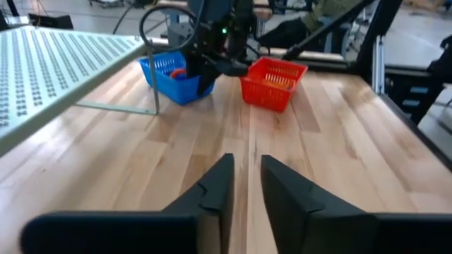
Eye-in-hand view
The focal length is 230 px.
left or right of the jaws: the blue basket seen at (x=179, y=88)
left
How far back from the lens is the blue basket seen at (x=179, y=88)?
around 44.1 centimetres
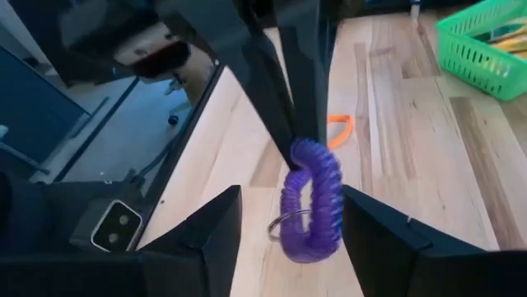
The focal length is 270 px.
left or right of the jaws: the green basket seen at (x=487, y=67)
right
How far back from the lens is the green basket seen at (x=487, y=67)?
around 27.7 centimetres
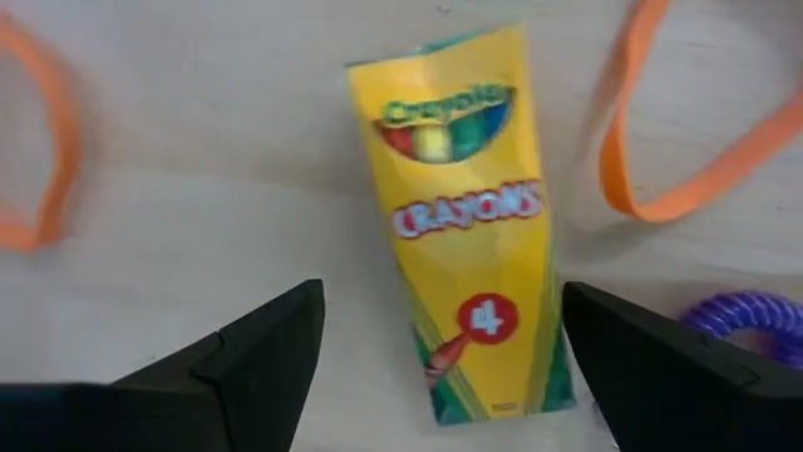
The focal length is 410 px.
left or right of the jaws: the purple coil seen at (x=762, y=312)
right
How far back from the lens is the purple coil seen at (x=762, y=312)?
around 10.0 centimetres
